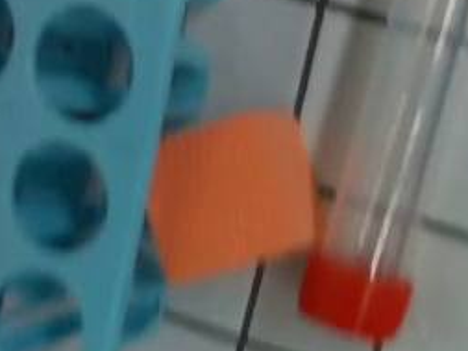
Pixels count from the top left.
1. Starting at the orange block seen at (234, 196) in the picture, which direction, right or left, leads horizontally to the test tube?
right
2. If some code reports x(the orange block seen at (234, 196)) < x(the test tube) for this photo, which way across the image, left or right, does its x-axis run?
right
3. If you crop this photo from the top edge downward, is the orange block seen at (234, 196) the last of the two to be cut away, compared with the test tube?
no
